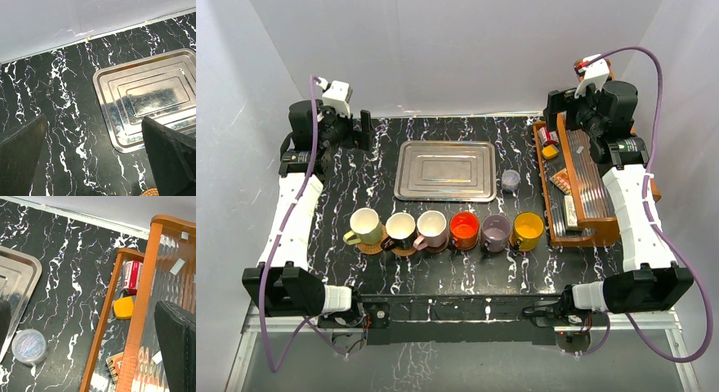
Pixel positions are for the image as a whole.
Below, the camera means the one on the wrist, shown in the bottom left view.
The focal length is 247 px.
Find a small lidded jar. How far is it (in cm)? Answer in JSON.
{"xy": [29, 347], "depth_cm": 43.4}
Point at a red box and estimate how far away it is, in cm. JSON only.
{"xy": [131, 276], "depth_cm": 52.9}
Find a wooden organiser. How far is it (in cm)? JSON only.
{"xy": [143, 296], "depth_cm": 37.9}
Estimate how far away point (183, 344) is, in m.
0.105
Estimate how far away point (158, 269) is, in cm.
40.4
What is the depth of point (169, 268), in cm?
40.8
